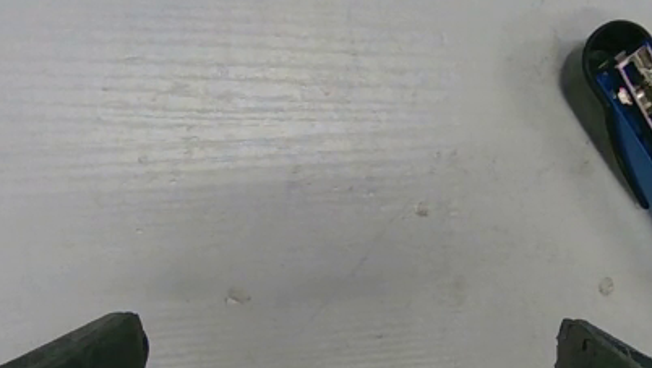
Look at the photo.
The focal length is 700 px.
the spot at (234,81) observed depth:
24 cm
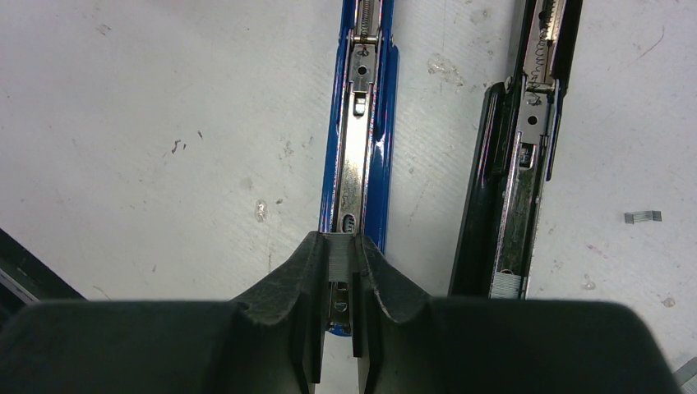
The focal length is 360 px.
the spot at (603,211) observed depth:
18 cm
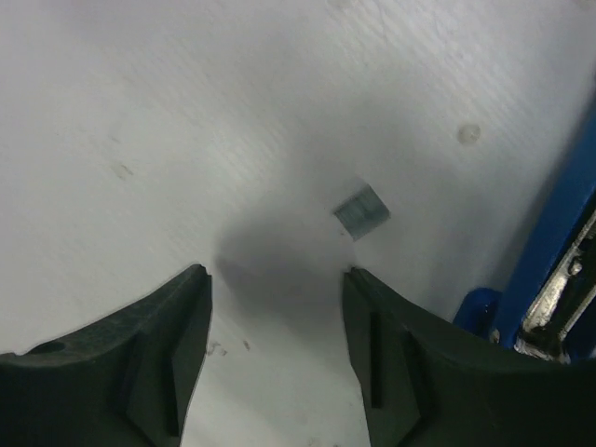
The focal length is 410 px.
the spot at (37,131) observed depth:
16 cm
